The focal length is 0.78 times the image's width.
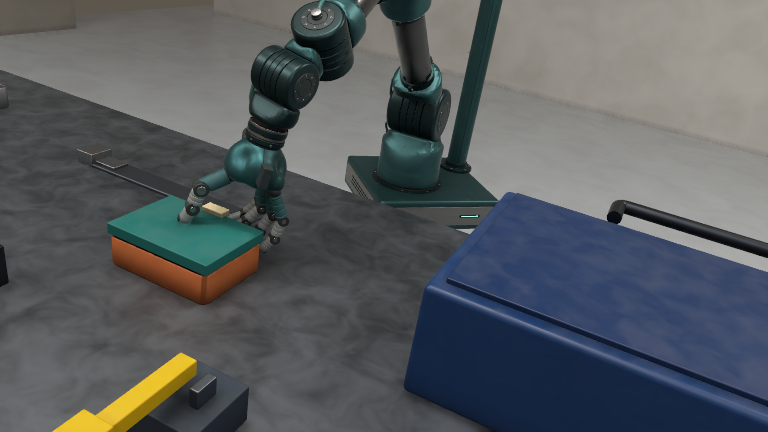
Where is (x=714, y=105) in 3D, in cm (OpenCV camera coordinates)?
(296.1, -99.0, 542.5)

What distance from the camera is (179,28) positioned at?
6.40m

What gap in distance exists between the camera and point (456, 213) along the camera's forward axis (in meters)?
1.47

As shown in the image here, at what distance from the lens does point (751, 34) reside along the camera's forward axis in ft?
16.81

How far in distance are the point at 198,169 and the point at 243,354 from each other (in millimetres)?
592

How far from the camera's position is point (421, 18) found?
1170 millimetres

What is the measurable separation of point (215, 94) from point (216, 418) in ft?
13.92

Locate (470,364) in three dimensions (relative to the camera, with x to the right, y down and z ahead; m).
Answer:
(0.100, 0.172, 0.700)

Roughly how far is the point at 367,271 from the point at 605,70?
5378 mm

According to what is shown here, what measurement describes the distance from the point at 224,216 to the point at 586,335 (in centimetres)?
56.7

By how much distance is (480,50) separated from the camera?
1.50 m

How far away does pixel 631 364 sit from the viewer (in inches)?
24.30

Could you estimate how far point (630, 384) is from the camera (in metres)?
0.62

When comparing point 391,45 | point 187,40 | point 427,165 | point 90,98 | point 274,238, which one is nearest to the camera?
point 274,238

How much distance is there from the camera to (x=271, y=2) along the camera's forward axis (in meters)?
7.05

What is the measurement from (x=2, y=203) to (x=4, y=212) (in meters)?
0.03

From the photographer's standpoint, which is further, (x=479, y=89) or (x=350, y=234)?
(x=479, y=89)

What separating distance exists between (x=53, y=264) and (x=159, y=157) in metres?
0.44

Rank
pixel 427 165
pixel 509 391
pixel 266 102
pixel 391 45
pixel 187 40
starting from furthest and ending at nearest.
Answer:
1. pixel 391 45
2. pixel 187 40
3. pixel 427 165
4. pixel 266 102
5. pixel 509 391

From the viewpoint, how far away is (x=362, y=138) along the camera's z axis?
4.18 meters

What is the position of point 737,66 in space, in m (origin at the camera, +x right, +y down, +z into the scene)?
(3.063, -1.295, 5.247)

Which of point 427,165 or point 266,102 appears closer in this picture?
point 266,102

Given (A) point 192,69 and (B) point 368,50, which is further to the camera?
(B) point 368,50
